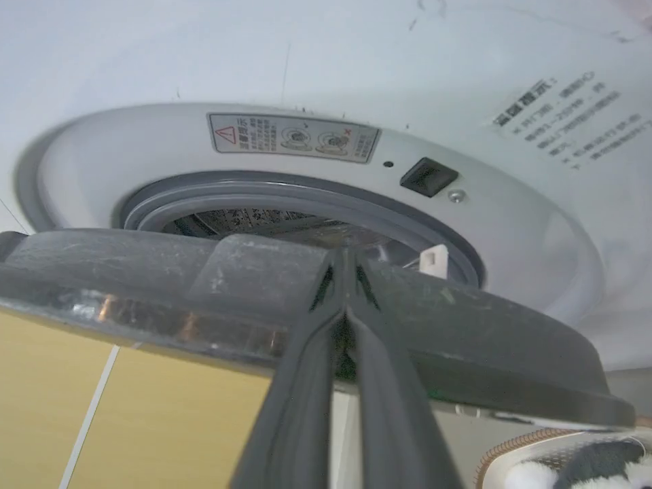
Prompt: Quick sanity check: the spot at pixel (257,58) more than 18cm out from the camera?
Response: nope

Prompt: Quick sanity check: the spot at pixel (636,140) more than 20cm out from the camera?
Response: nope

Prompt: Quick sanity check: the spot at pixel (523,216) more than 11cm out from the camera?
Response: yep

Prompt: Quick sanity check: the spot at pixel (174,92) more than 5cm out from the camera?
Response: yep

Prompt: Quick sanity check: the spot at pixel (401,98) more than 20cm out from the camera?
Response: nope

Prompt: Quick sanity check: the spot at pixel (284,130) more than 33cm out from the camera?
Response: nope

